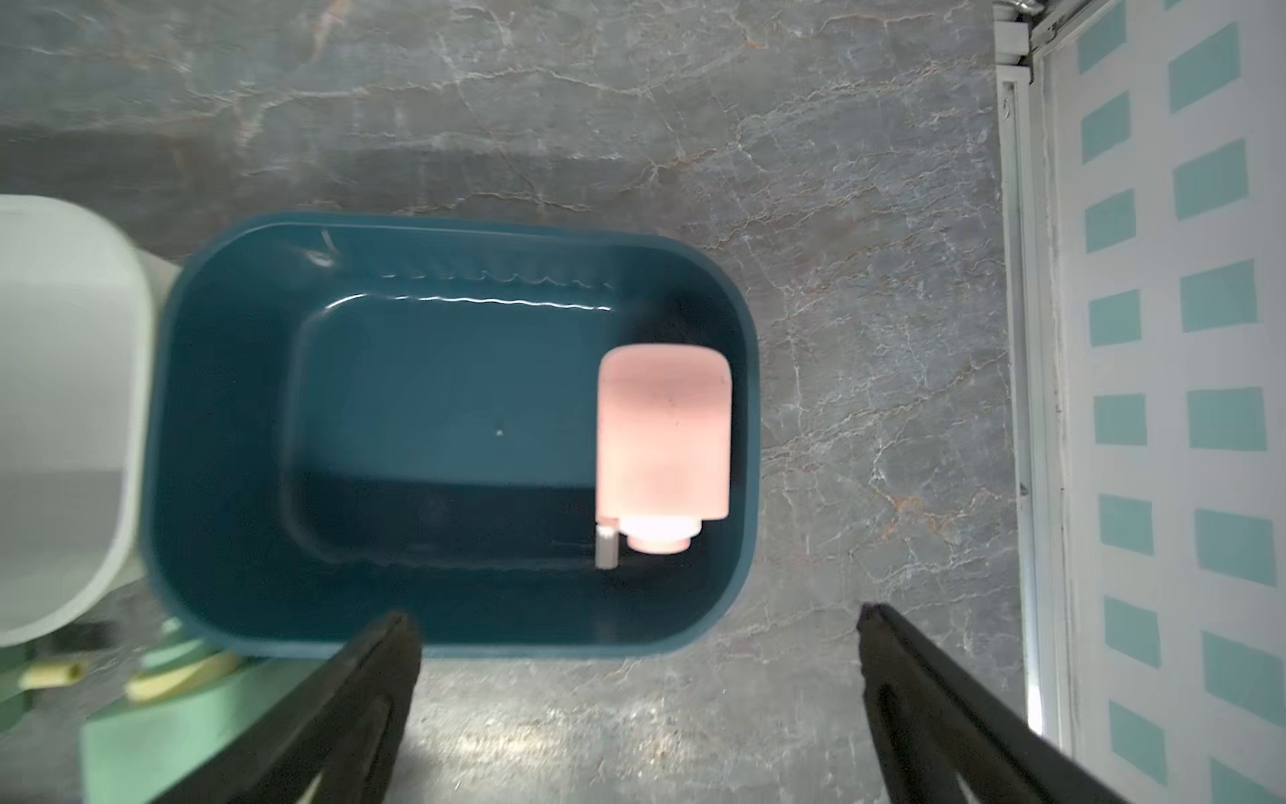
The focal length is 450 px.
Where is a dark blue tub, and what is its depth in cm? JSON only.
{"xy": [372, 433], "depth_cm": 24.4}
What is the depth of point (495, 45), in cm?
26.8
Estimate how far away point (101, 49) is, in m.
0.252
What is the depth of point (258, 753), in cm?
6.0
